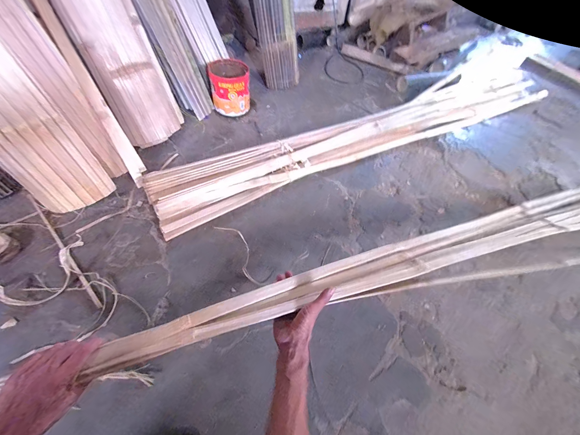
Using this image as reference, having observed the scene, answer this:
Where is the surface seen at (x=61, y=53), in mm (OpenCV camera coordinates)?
(-576, -414, 623)

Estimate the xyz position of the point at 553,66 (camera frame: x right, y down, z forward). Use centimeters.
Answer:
(165.7, -95.3, 155.4)

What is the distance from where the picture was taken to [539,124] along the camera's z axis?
1231 mm

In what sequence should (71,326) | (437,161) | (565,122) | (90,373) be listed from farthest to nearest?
(565,122), (437,161), (71,326), (90,373)

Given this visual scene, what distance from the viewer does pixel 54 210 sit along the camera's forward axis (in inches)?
26.35

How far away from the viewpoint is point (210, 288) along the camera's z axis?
63.9 cm

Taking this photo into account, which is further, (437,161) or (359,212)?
(437,161)

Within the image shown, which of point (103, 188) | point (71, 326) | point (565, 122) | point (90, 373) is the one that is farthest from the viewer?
point (565, 122)

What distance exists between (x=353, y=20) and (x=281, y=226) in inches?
52.28

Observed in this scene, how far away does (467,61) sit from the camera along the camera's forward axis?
4.585 feet

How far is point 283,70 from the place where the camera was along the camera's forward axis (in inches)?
42.39

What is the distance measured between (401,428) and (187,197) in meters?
0.753

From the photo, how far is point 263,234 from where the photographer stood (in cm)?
74.6

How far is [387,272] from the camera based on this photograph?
1.767 feet

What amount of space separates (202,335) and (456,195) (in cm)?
94.7

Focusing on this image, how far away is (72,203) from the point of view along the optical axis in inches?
26.17

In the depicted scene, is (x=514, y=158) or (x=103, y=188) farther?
(x=514, y=158)

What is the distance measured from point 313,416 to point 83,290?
1.955 ft

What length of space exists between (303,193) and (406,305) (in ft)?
1.464

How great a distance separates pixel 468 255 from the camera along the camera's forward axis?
23.05 inches

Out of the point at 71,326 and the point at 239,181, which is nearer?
the point at 71,326

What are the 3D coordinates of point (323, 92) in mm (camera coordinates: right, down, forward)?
(158, -585, 1159)

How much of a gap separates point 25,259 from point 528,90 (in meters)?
2.231
